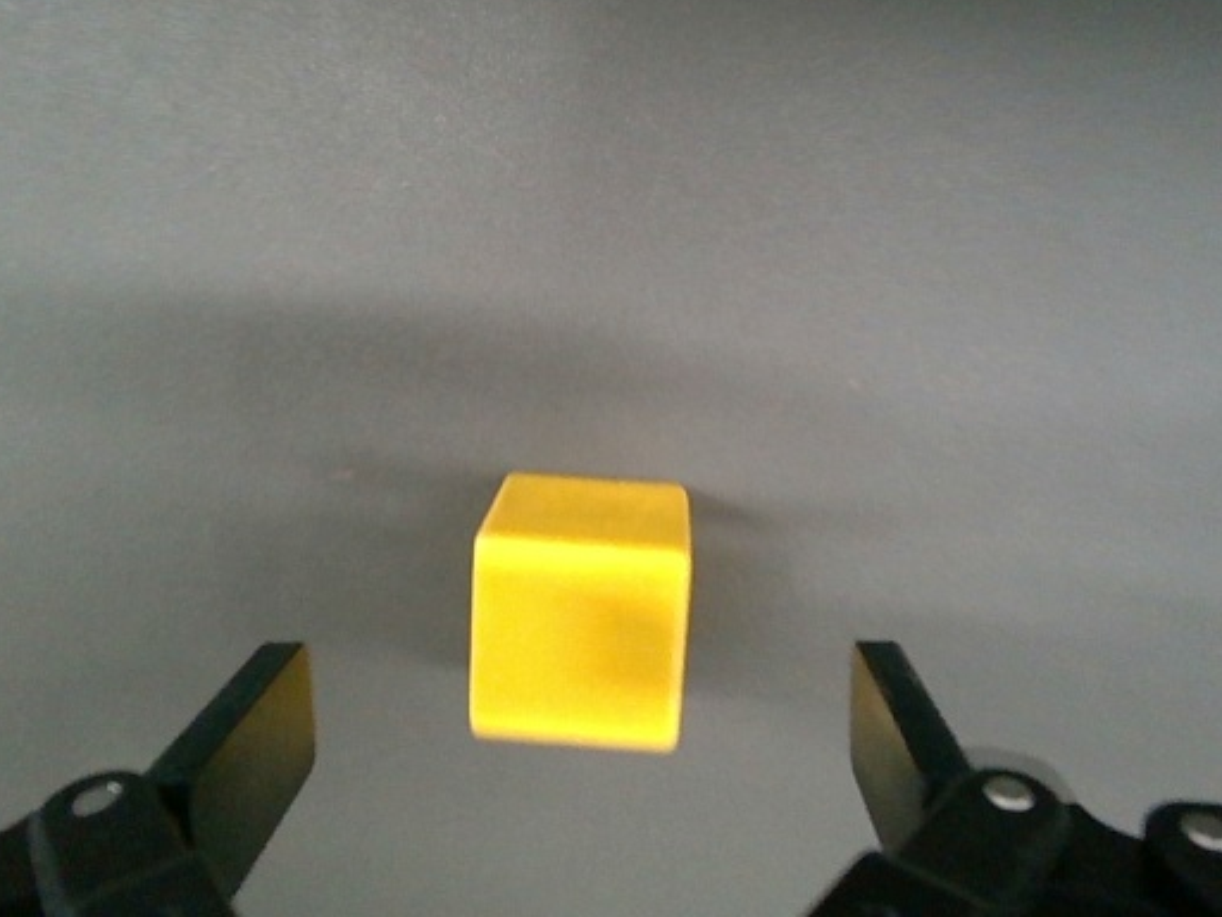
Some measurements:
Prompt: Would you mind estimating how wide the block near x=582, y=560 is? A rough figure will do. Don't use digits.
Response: five centimetres

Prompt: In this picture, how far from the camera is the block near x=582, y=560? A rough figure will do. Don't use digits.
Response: twenty-one centimetres

